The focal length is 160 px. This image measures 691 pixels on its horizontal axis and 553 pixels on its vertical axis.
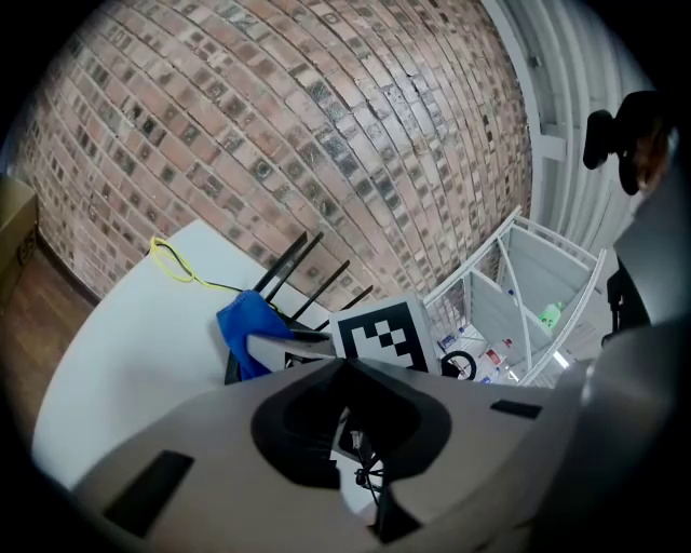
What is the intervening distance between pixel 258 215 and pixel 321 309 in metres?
0.415

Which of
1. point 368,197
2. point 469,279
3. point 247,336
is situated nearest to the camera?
point 247,336

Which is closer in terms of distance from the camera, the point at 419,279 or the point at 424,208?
the point at 424,208

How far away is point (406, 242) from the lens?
633 mm

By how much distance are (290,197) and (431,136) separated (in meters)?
0.517

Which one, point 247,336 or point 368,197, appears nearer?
point 247,336

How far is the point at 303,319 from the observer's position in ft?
1.632

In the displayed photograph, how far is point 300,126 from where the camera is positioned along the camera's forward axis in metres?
0.327

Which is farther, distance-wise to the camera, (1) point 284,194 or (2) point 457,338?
(2) point 457,338

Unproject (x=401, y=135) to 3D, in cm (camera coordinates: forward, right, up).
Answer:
(40.4, 17.7, 42.9)

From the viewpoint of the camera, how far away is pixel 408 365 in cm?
9.5

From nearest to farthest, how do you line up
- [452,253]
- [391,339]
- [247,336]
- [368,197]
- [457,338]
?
[391,339]
[247,336]
[368,197]
[452,253]
[457,338]

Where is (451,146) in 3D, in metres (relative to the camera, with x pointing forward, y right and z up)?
(0.457, 0.407, 0.480)

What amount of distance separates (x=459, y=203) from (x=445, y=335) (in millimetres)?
1311

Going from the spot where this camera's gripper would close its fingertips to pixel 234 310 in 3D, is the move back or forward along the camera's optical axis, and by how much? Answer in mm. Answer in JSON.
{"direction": "forward", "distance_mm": 64}

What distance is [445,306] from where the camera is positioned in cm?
105.7

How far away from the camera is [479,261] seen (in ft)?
3.033

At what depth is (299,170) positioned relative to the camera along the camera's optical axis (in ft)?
1.276

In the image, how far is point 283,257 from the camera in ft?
0.748

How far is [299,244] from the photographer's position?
0.228 metres

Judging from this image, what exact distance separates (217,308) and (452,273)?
1.004m

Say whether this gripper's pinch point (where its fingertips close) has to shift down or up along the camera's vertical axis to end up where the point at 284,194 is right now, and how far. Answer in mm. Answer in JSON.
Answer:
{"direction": "up", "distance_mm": 270}

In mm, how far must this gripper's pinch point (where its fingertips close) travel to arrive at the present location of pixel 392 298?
44

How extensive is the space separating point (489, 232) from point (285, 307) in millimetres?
1183

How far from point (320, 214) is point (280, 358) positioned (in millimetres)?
423

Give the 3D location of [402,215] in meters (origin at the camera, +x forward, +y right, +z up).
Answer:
(0.560, 0.212, 0.211)

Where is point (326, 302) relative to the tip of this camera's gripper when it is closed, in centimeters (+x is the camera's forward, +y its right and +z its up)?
(56.6, -8.3, -7.4)
